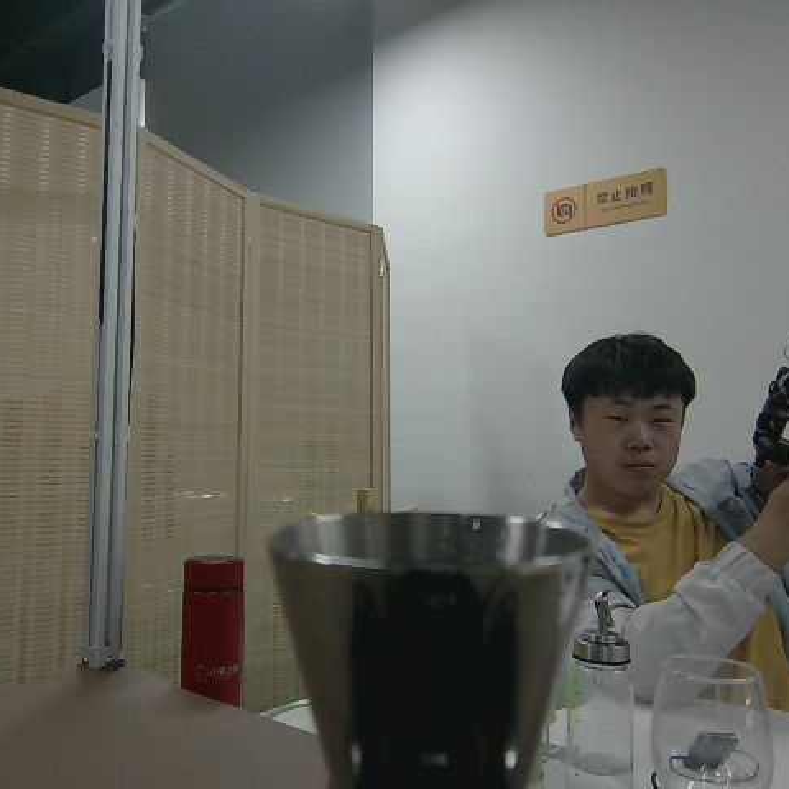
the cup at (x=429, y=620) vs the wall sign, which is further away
The wall sign
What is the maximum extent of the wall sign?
1.3 ft
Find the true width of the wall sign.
0.5 ft
